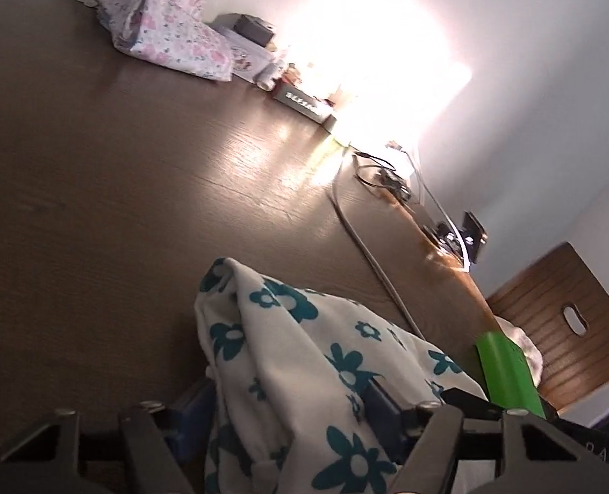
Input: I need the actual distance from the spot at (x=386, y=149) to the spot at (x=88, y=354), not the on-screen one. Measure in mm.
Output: I get 717 millimeters.
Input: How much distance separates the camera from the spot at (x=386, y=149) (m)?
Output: Roughly 0.77 meters.
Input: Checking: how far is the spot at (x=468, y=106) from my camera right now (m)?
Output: That's 0.84 meters.
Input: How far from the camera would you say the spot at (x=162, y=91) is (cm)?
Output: It's 39 centimeters away.
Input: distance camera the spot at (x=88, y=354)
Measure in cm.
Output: The depth is 14 centimeters.
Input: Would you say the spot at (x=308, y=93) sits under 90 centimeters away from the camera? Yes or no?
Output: yes
